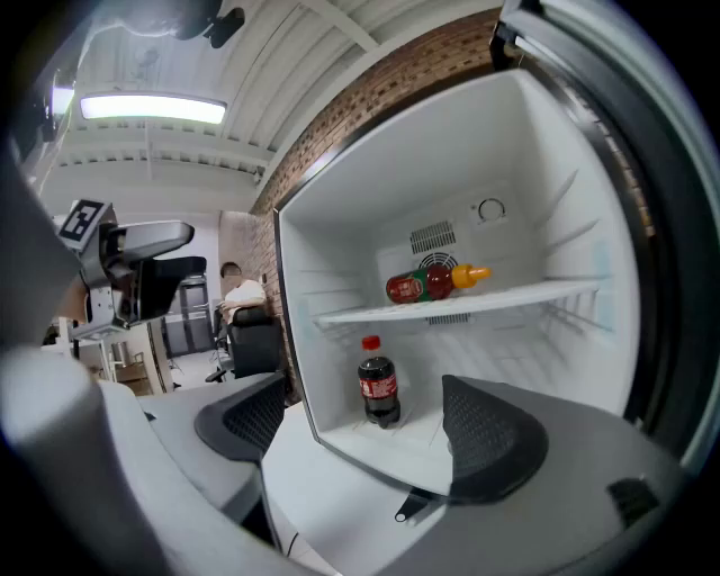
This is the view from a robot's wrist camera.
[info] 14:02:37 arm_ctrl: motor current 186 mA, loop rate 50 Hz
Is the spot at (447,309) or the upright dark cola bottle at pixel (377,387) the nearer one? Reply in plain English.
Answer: The closer one is the spot at (447,309).
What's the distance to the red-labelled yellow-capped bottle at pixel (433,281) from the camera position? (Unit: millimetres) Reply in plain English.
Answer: It's 236 mm away.
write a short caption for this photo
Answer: a robot gripper reaches toward an open fridge with two bottles inside.
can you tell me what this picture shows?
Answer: a wide fisheye view from a gripper facing an open, mostly empty white fridge with a couple of bottles inside, in a room with a brick wall.
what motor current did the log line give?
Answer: 186 mA
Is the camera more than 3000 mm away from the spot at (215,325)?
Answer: Yep.
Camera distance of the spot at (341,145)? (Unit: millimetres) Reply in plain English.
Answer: 174 mm from the camera.
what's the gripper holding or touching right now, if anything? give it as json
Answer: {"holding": null}
